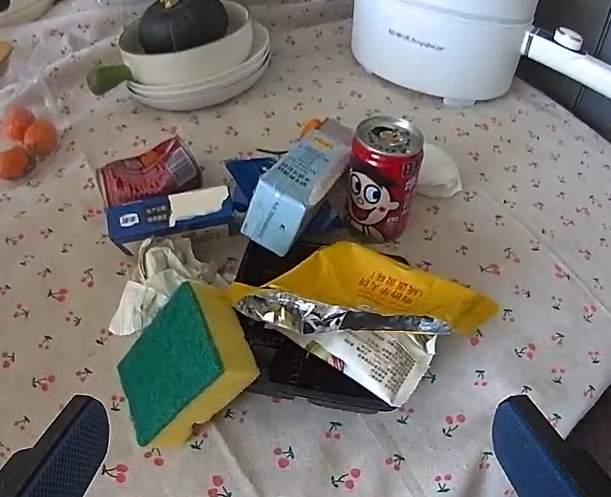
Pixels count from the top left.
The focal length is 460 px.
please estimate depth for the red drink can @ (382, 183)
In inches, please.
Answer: About 12.4 in.
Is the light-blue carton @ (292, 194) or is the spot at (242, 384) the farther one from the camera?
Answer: The light-blue carton @ (292, 194).
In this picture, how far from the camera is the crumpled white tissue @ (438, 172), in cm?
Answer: About 37.9 cm.
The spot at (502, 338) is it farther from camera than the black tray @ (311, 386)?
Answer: Yes.
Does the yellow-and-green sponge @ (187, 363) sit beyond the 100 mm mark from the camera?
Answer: Yes.
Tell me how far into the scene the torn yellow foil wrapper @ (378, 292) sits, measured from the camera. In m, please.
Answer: About 0.275 m.
